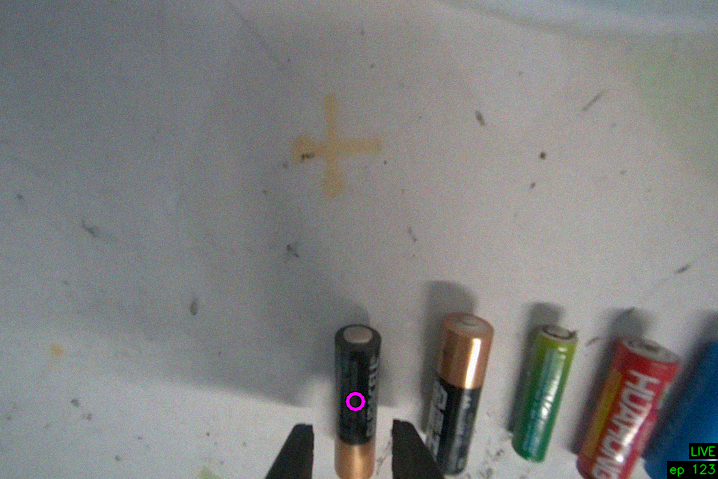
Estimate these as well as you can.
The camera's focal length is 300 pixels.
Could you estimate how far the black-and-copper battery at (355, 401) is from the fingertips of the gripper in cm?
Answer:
1.1 cm.
